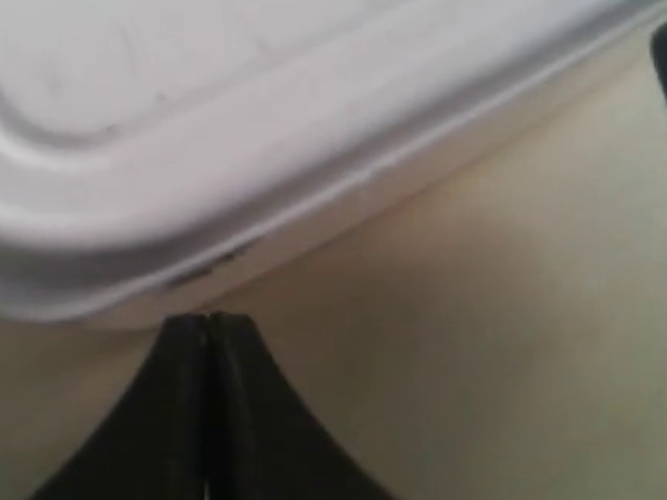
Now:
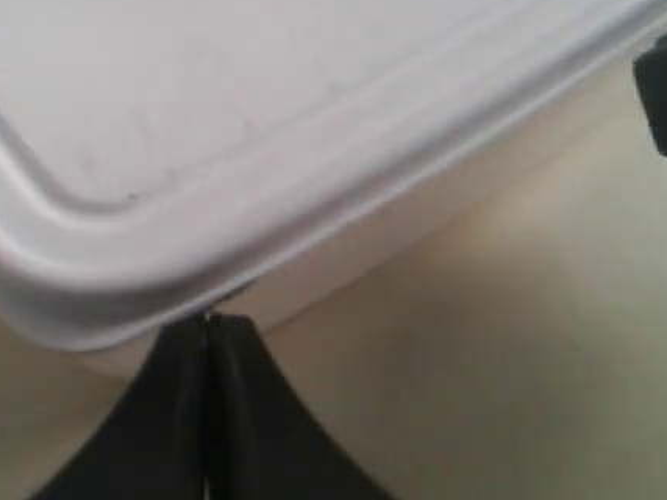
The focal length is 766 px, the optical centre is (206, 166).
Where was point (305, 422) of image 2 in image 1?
on the gripper
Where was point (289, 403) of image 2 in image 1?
on the gripper
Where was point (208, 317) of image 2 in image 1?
on the gripper
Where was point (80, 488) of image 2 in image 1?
on the gripper
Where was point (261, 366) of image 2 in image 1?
on the gripper
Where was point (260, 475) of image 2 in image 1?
on the gripper
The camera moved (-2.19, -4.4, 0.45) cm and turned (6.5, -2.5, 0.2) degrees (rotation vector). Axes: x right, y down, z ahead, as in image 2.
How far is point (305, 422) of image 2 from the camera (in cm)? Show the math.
Same point in image 1: it moves with the camera, so can't triangulate
Depth: about 8.6 cm
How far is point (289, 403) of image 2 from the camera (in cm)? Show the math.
Same point in image 1: it moves with the camera, so can't triangulate
Depth: about 8.9 cm
